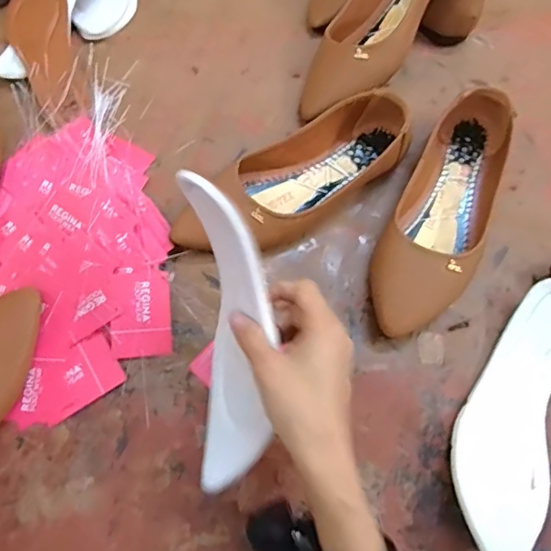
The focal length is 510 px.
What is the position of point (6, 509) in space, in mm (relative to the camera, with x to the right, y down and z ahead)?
(-217, 188, 411)

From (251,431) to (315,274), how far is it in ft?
0.560

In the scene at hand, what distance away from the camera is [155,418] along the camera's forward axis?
44.2cm

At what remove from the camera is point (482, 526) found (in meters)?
0.406

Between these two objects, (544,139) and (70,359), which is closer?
(70,359)

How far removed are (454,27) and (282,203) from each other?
0.272 metres

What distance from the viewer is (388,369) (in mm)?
466

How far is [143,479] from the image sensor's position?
427 mm

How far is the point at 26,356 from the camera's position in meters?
0.427

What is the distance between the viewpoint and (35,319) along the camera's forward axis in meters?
0.430

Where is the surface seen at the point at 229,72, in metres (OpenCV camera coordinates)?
(-0.051, -0.227, 0.555)

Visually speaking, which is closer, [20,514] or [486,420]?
[20,514]

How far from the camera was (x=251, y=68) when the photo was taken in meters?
0.561

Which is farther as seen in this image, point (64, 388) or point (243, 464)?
point (64, 388)

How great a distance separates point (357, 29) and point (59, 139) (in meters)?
0.338

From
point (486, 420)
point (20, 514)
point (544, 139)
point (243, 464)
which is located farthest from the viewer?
point (544, 139)

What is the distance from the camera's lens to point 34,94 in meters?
0.495

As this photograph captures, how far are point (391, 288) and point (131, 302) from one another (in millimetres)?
231

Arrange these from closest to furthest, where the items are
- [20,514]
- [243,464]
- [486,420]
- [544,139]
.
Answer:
1. [243,464]
2. [20,514]
3. [486,420]
4. [544,139]

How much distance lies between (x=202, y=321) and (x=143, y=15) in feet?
1.253

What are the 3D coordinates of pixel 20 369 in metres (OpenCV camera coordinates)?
(-0.216, 0.080, 0.423)

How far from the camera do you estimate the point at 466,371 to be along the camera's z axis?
471mm

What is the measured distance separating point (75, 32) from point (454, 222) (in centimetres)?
45.9
